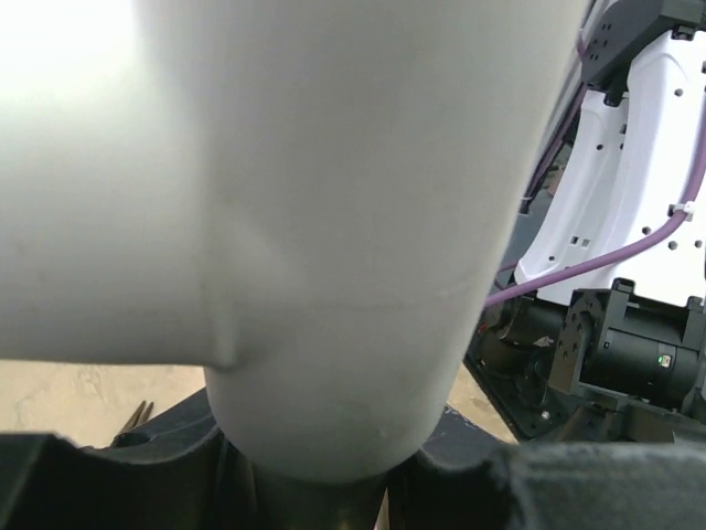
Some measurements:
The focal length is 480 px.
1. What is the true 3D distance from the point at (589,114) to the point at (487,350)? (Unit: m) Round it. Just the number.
0.28
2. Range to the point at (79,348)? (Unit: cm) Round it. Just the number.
6
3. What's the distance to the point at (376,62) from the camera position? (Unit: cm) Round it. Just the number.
4
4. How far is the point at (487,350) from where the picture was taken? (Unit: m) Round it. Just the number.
0.56
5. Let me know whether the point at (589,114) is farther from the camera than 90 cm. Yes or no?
No
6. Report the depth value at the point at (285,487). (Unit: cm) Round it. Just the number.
7
